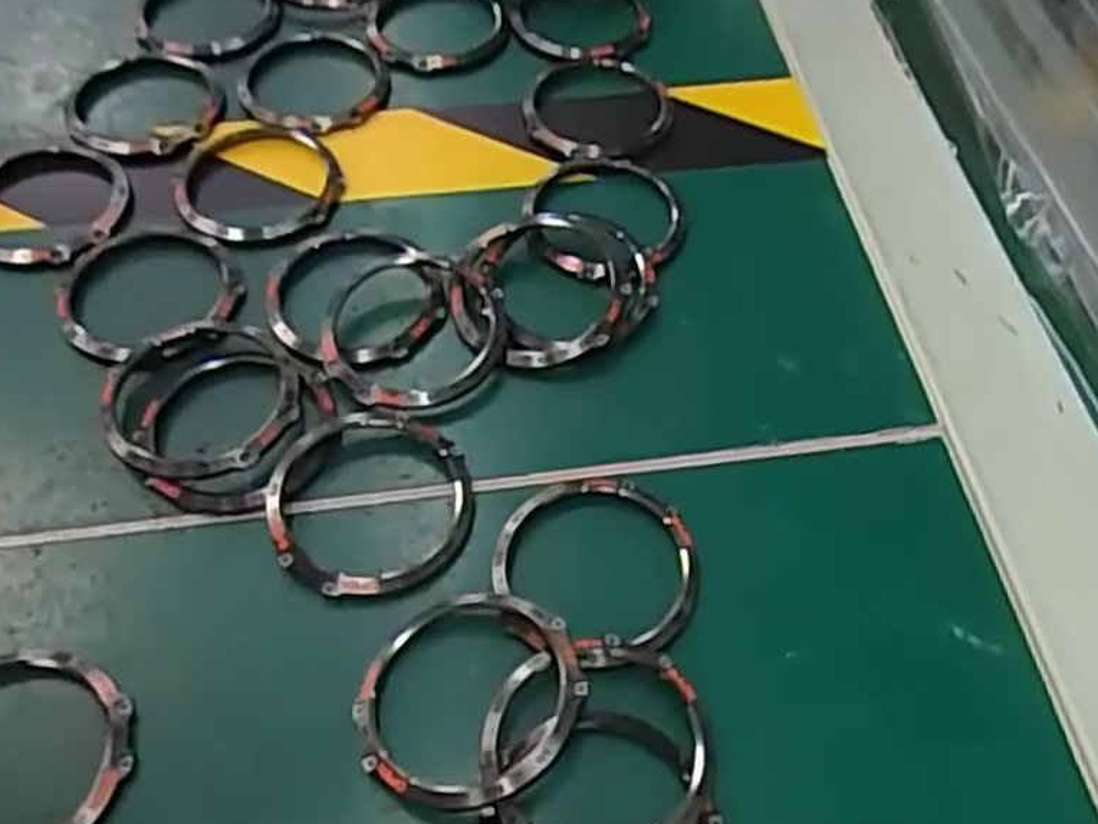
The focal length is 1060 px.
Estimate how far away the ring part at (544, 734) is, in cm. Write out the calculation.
Edge pixels: (352, 702), (580, 702)
True size ~ 4.8 cm
Size in pixels = 580 - 352 = 228 px
Distance from the camera = focal length * true size / size in pixels = 1060 * 4.8 / 228 = 22.3 cm
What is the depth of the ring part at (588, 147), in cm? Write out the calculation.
Edge pixels: (521, 108), (671, 108)
True size ~ 4.8 cm
Size in pixels = 671 - 521 = 150 px
Distance from the camera = focal length * true size / size in pixels = 1060 * 4.8 / 150 = 33.9 cm
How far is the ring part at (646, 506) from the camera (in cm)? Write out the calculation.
Edge pixels: (505, 520), (696, 601)
True size ~ 4.8 cm
Size in pixels = sqrt((696 - 505)**2 + (601 - 520)**2) = 207 px
Distance from the camera = focal length * true size / size in pixels = 1060 * 4.8 / 207 = 24.6 cm
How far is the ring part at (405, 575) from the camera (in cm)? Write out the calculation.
Edge pixels: (263, 506), (474, 506)
True size ~ 5.0 cm
Size in pixels = 474 - 263 = 211 px
Distance from the camera = focal length * true size / size in pixels = 1060 * 5.0 / 211 = 25.1 cm
